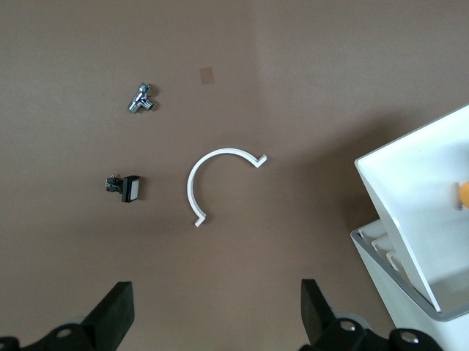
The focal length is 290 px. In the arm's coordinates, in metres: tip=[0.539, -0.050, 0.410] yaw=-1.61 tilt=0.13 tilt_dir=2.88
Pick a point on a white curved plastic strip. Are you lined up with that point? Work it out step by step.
White curved plastic strip: at (256, 162)
Going straight down, the gripper lands at: (237, 165)
Gap right in the picture ≈ 0.039 m
Gap up in the picture ≈ 0.009 m
Picture right, in the arm's axes = (cos(yaw), sin(yaw)) = (cos(-1.61), sin(-1.61)) = (-0.039, -0.999)
Picture up, in the arm's axes = (-sin(yaw), cos(yaw)) = (0.999, -0.039)
Move = gap right × picture right + gap up × picture up = 0.039 × (-0.039, -0.999) + 0.009 × (0.999, -0.039) = (0.007, -0.039) m
New position = tip + move = (0.539, -0.050) + (0.007, -0.039) = (0.546, -0.089) m
Distance to move = √(0.007² + (-0.039)²) = 0.040 m
Lined up (within 0.02 m)? 0.040 ≥ 0.02, so no
